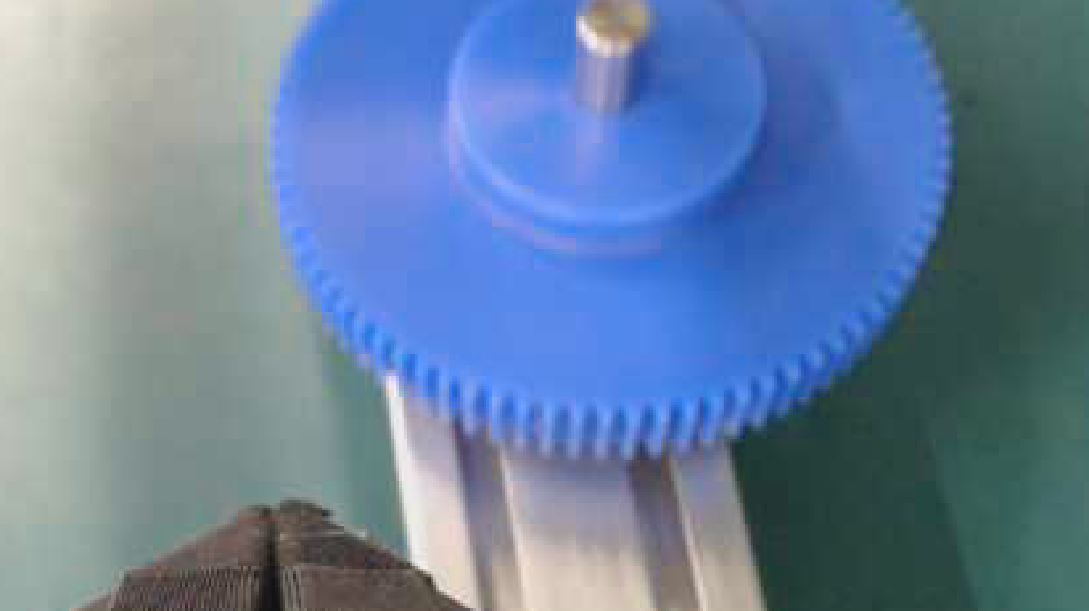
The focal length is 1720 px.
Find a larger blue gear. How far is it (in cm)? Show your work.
Position in the image: (643, 281)
Edge pixels: (280, 214), (947, 117)
Size in the image = √((947 − 280)² + (214 − 117)²) = 674 px
Real size ≈ 11.7 cm
Distance = focal length × real size ÷ size in the image = 1720 × 11.7 ÷ 674 = 29.9 cm
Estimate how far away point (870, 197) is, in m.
0.294
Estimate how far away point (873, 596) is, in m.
0.321
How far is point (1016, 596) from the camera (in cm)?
31.8
